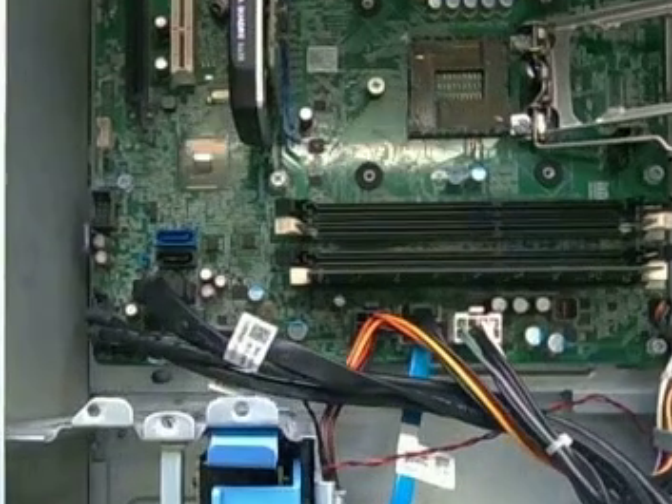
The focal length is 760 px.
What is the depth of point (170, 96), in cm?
32.5
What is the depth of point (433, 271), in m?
0.285
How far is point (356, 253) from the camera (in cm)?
31.5
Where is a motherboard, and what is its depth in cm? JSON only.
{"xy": [408, 111], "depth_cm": 32.0}
